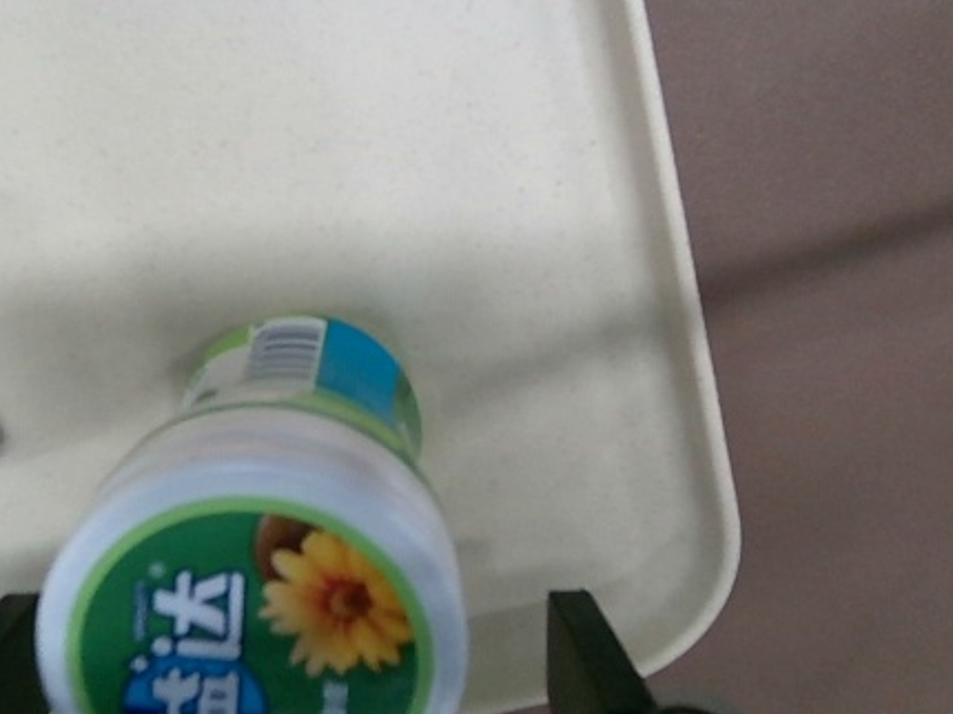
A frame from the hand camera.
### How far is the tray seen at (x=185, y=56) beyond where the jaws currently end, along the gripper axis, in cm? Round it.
3

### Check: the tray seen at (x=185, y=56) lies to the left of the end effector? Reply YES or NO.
YES

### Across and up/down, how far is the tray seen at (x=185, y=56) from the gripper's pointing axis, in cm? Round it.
left: 3, then up: 10

